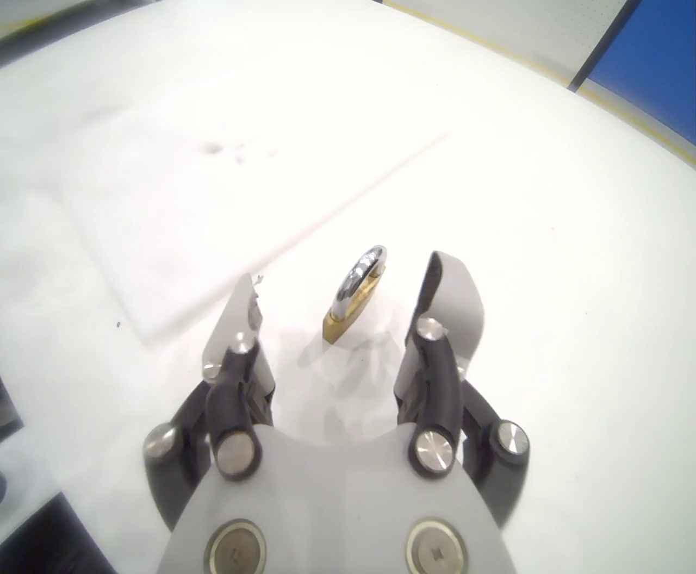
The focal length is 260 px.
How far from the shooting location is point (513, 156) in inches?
9.53

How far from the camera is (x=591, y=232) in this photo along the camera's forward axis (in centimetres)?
20.8

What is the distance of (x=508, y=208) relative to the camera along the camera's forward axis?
21.2 cm

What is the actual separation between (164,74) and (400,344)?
0.35 meters

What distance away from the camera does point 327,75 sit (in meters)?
0.28

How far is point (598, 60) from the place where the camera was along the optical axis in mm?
1274

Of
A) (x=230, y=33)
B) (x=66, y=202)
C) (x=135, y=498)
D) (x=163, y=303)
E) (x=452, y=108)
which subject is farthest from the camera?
(x=230, y=33)

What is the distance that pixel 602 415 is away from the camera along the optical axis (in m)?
0.14

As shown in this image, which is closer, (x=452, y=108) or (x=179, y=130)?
(x=179, y=130)

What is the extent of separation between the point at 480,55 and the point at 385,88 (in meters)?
0.18

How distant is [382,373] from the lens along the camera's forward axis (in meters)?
0.15

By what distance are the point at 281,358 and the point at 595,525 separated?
0.626ft

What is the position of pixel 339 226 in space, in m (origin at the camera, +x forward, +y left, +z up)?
(0.189, 0.001, 0.038)

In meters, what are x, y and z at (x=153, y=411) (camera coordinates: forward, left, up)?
(0.132, 0.097, -0.069)

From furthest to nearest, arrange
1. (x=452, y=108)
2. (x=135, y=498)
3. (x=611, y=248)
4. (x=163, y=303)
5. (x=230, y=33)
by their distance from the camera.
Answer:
(x=230, y=33)
(x=452, y=108)
(x=611, y=248)
(x=163, y=303)
(x=135, y=498)

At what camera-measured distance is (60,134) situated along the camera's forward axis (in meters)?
0.21

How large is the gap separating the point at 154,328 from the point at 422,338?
149 mm

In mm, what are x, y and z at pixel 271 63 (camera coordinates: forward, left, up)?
(281, 76, 240)

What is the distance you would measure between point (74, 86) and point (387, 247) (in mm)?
359

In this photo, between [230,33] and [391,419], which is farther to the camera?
[230,33]

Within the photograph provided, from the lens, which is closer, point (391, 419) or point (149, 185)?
point (391, 419)

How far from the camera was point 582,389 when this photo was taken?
0.497 ft

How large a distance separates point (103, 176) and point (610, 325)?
39.2 centimetres
